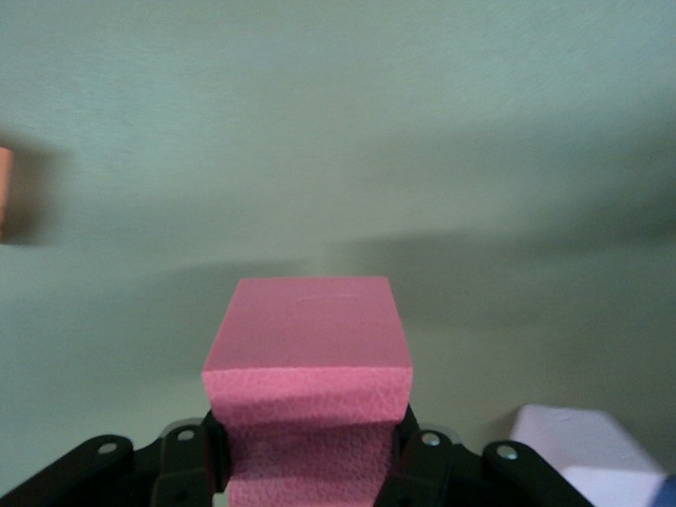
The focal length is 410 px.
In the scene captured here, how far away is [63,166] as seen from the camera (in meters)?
0.243

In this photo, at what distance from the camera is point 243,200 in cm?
25.2

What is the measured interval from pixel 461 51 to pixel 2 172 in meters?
0.278

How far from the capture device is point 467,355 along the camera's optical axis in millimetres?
291

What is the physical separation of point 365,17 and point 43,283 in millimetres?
259

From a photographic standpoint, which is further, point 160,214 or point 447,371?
point 447,371

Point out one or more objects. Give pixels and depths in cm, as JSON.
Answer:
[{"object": "red block", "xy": [310, 349], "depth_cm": 12.1}]

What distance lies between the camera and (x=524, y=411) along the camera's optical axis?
0.304 metres

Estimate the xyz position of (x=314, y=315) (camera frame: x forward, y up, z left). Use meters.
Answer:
(0.137, -0.019, 0.009)

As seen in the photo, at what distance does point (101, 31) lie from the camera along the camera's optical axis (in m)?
0.222

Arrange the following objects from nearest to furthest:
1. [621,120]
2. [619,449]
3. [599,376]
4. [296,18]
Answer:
[296,18]
[621,120]
[619,449]
[599,376]

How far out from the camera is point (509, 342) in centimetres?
28.8

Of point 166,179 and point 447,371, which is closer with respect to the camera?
point 166,179

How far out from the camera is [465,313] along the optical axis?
0.280 m

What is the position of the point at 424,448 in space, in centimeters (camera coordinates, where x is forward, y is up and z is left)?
(11.1, -5.2, -2.3)

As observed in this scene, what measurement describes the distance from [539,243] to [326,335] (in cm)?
19.6

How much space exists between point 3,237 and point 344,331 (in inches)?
9.84

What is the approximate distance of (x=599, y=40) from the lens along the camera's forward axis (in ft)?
0.757
